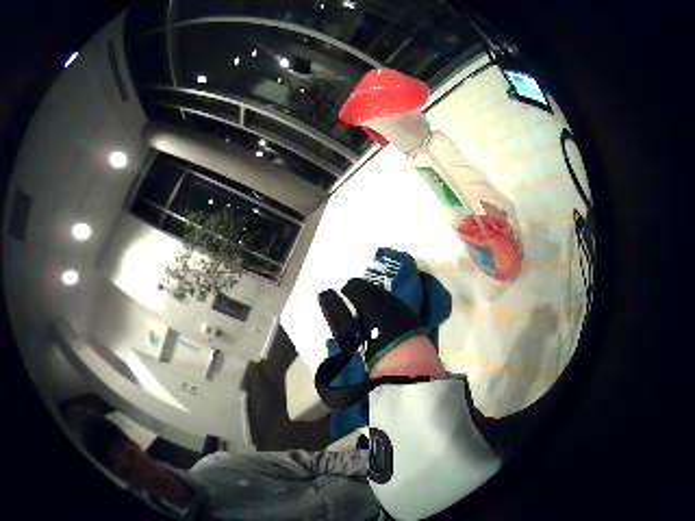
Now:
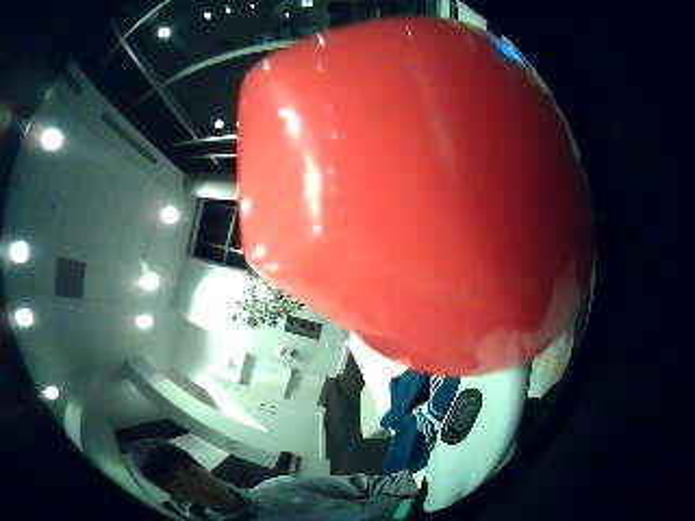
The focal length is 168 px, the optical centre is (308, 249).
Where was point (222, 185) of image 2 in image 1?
[182, 142]
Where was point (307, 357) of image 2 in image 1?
[231, 338]
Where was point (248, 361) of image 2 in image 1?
[170, 337]
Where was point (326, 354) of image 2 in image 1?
[251, 338]
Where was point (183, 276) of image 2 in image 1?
[115, 233]
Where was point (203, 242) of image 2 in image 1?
[142, 198]
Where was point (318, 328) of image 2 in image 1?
[245, 310]
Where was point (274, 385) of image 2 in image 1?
[196, 365]
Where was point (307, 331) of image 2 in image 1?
[234, 311]
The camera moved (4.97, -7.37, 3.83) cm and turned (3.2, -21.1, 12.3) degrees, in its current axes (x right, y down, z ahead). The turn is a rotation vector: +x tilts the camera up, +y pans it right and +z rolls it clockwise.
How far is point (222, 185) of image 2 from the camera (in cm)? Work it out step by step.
Same point in image 1: (182, 142)
Lens distortion: too large to triangulate
Estimated depth ≈ 254.8 cm
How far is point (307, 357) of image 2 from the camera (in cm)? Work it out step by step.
Same point in image 1: (231, 338)
Lens distortion: too large to triangulate
Estimated depth ≈ 279.5 cm
